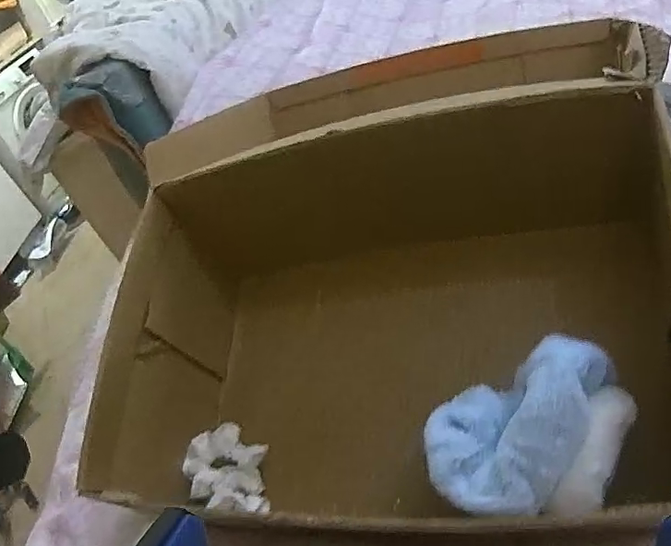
how far the spot at 639,397 from the spot at 421,414
A) 22.5 centimetres
B) 44.2 centimetres
C) 5.9 centimetres
D) 11.5 centimetres
D
Where along the depth axis is the spot at 353,223, counting from the camera?
A) 34.4 centimetres
B) 65.4 centimetres
C) 18.1 centimetres
A
Which one is more in the foreground, the spot at 140,1 or the spot at 614,295?
A) the spot at 140,1
B) the spot at 614,295
B
How far off is the spot at 167,427 from whoever took this picture?
A) 31.5 centimetres
B) 17.7 centimetres
A
distance camera the spot at 421,414
A) 42.5 centimetres
B) 20.3 centimetres
C) 29.3 centimetres
C
Estimate the distance between the camera and the spot at 639,397.
A) 24.4 centimetres
B) 13.9 centimetres
A
